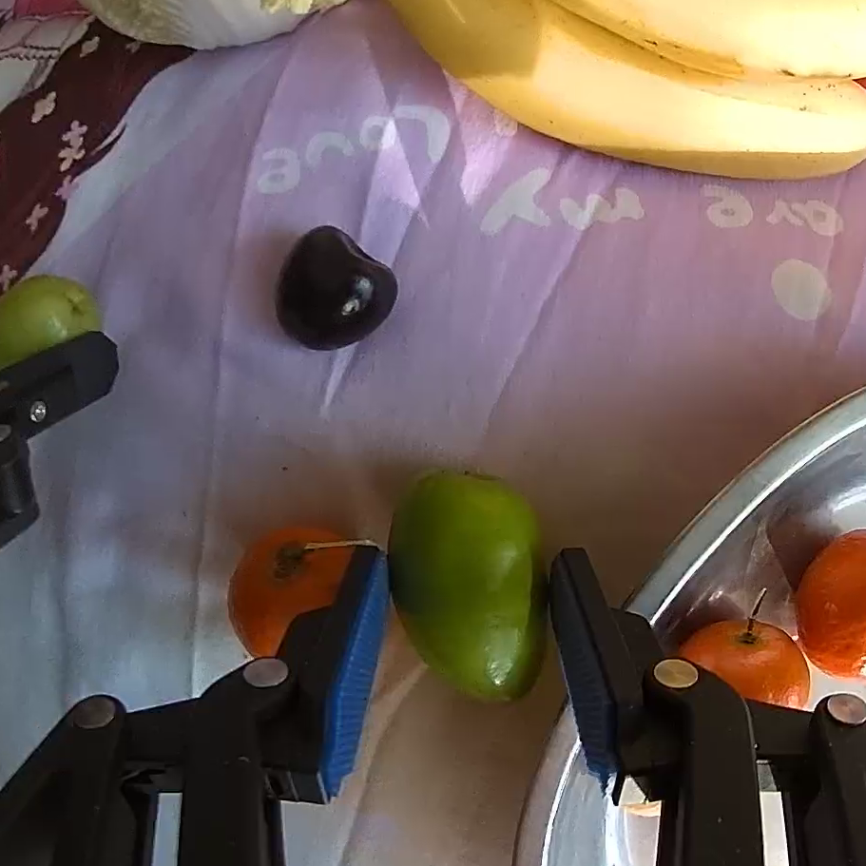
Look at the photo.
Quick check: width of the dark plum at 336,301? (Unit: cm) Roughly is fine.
3cm
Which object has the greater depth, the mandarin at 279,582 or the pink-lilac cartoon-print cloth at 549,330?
the pink-lilac cartoon-print cloth
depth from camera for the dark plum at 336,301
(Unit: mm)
133mm
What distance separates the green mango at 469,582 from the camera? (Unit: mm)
115mm
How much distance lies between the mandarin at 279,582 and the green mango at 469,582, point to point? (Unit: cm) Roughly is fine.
4cm
